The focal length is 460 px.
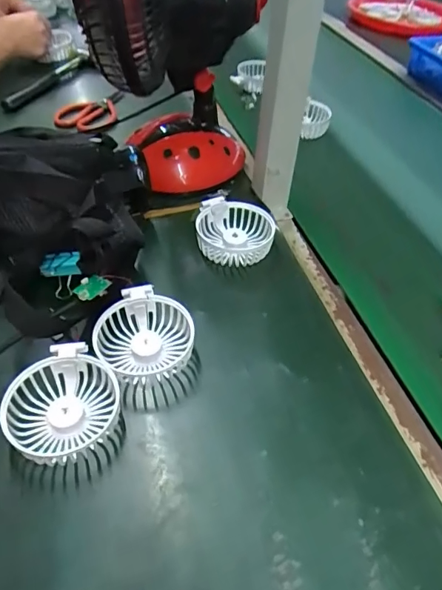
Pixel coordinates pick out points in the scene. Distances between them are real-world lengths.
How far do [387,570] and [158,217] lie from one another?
44.1cm

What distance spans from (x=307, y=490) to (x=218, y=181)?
409 millimetres

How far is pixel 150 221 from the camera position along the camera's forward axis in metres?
0.586

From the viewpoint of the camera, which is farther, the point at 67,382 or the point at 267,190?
the point at 267,190

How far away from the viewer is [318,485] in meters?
0.356

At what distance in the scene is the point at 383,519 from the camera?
340 mm

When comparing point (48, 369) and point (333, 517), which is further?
point (48, 369)

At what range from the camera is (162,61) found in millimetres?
503

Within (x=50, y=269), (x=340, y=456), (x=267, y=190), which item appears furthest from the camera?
(x=267, y=190)

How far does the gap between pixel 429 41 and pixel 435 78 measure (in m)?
0.081

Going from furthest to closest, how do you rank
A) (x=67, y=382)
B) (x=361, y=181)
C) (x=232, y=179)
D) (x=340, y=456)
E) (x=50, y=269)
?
1. (x=361, y=181)
2. (x=232, y=179)
3. (x=50, y=269)
4. (x=67, y=382)
5. (x=340, y=456)

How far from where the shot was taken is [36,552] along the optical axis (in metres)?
0.329

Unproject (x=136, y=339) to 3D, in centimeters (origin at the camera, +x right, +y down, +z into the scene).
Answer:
(-7.8, 4.1, 42.7)

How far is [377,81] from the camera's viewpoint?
32.23 inches

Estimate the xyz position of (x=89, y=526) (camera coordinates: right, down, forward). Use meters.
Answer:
(-0.097, 0.170, 0.341)

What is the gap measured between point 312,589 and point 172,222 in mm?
419

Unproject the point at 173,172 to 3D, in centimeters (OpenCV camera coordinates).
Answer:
(-6.1, -15.9, 59.6)

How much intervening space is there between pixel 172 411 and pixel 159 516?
0.095m

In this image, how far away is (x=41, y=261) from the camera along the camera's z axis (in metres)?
0.458

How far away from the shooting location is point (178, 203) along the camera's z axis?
58.9cm

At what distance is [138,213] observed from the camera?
577 mm

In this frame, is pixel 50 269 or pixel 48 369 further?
pixel 50 269

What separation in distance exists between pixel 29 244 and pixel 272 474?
30.5cm
